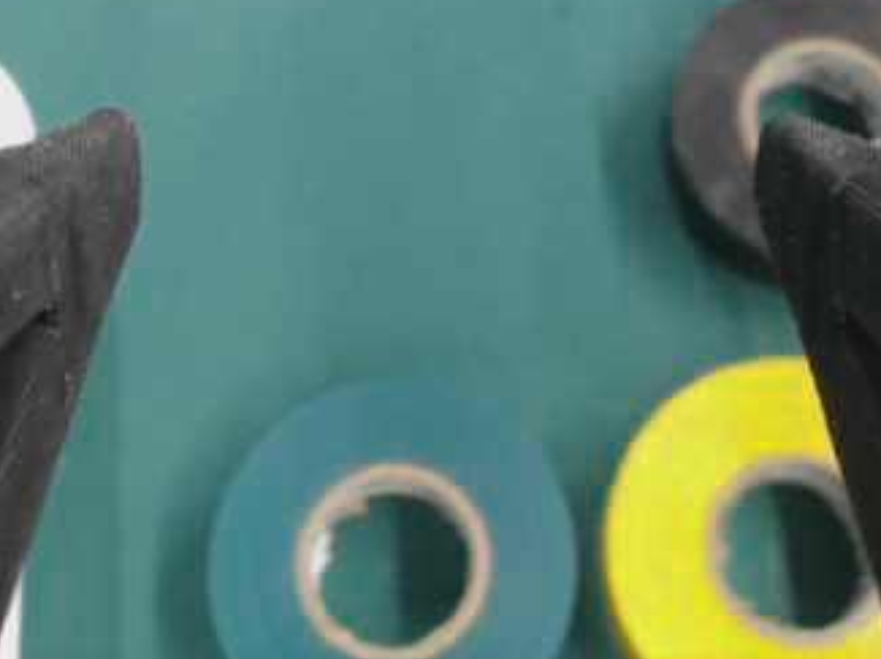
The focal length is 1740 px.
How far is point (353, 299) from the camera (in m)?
0.387
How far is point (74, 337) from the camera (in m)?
0.149
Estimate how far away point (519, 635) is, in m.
0.337
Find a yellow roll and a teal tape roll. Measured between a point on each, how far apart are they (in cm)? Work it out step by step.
Yellow roll: pixel (735, 432), depth: about 35.4 cm
Teal tape roll: pixel (391, 435), depth: about 35.3 cm
Offset in the image plane: about 7.0 cm
Depth offset = 35.4 - 35.3 = 0.1 cm
Distance = sqrt(offset in the image plane^2 + depth offset^2) = sqrt(7.0^2 + 0.1^2) = 7.0 cm
